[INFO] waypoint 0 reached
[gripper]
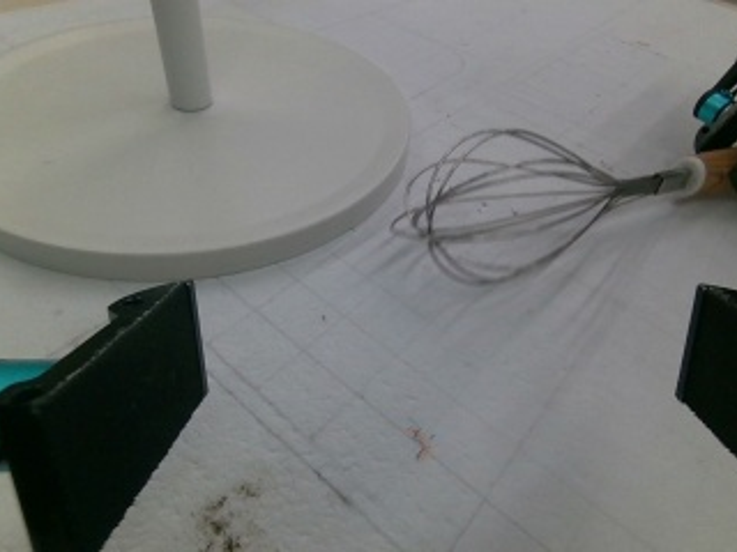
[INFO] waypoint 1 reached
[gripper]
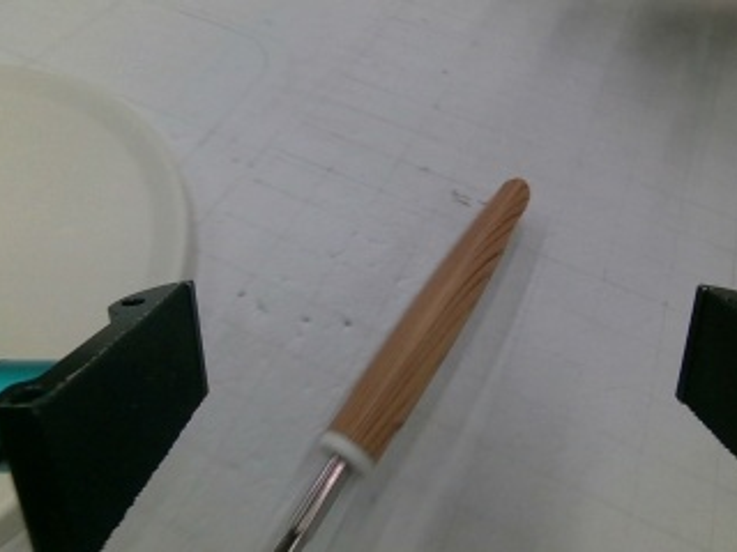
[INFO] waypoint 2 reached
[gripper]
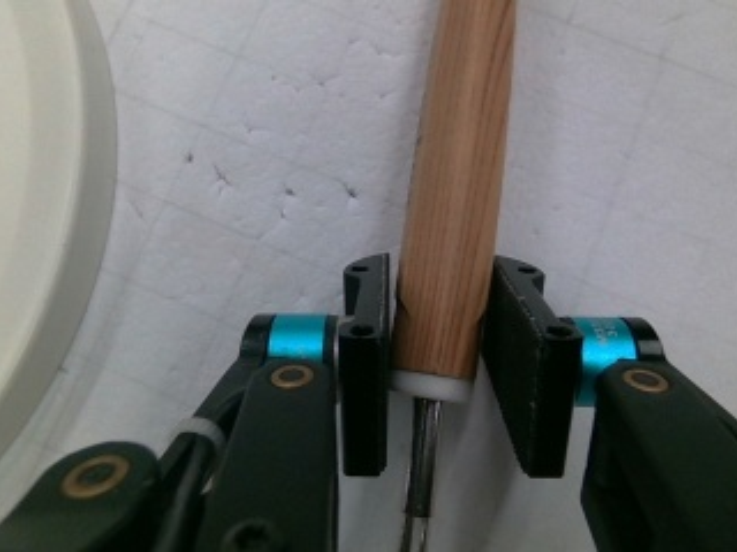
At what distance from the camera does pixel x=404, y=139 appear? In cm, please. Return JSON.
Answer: {"result_cm": 11.6}
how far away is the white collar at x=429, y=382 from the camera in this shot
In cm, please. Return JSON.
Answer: {"result_cm": 8.2}
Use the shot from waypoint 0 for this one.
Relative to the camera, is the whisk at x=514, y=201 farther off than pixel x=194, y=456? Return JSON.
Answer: {"result": true}
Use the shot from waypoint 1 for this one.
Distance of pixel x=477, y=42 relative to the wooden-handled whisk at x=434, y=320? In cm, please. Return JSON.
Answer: {"result_cm": 18.3}
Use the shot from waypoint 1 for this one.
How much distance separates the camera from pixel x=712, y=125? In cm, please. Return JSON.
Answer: {"result_cm": 24.0}
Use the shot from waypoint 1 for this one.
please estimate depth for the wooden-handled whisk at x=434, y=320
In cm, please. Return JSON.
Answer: {"result_cm": 15.6}
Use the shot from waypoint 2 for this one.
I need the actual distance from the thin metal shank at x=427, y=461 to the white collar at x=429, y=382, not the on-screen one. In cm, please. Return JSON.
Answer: {"result_cm": 1.4}
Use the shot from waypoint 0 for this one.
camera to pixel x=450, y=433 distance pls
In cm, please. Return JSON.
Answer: {"result_cm": 14.7}
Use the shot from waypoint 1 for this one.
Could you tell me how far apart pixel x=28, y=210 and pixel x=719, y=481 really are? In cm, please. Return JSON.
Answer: {"result_cm": 24.8}
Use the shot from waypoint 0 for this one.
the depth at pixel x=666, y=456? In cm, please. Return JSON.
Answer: {"result_cm": 14.7}
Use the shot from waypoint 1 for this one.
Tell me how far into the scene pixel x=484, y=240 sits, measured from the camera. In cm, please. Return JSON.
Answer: {"result_cm": 17.8}
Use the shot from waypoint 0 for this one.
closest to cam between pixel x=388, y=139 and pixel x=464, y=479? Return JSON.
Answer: {"result": "pixel x=464, y=479"}
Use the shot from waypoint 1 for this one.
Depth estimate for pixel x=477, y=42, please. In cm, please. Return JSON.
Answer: {"result_cm": 26.7}
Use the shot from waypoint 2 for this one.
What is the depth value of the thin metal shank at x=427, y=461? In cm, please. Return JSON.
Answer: {"result_cm": 8.5}
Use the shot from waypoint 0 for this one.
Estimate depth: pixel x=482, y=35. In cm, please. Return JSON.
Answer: {"result_cm": 37.1}
